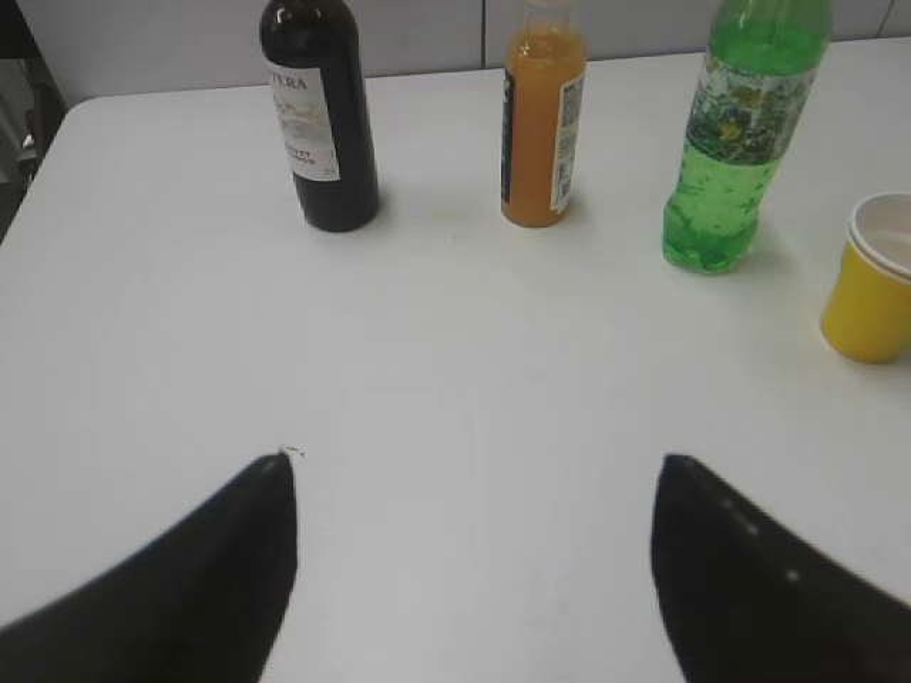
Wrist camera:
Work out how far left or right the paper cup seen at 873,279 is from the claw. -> 215 millimetres right
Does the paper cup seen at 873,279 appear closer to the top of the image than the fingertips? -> Yes
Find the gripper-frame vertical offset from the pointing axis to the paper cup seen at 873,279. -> 38 millimetres down
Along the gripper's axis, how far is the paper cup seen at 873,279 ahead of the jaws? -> Roughly 257 millimetres
